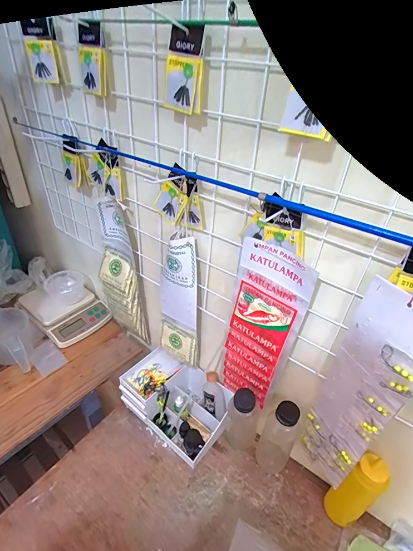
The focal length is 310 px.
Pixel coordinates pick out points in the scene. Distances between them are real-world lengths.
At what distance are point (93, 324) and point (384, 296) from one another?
68.6 cm

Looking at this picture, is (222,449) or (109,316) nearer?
(222,449)

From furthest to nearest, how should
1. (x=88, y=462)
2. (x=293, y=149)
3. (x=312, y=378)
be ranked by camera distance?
(x=88, y=462), (x=312, y=378), (x=293, y=149)

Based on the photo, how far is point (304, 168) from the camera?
37.9 centimetres

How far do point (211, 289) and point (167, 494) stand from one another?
0.417 metres

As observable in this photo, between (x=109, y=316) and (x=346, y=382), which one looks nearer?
(x=346, y=382)

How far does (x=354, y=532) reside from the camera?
1.888ft

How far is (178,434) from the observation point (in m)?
0.681

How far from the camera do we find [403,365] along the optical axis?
364 mm

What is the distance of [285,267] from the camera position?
437 mm

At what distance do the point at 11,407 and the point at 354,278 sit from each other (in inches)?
27.82

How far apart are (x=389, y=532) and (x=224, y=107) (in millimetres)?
779

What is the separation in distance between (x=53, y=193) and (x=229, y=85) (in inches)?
21.59

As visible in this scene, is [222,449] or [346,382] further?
[222,449]

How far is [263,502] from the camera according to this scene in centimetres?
60.9

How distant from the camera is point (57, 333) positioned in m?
0.782

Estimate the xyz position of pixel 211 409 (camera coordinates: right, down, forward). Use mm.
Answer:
(11, 305, 705)

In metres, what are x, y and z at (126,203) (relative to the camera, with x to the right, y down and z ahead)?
(-0.153, -0.137, 0.594)

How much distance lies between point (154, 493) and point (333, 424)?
37.8 centimetres

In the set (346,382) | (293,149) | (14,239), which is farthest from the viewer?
(14,239)

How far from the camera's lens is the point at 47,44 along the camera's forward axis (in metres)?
0.456

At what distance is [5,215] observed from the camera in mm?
886

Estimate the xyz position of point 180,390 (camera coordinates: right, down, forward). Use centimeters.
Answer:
(-6.3, 27.3, 73.7)
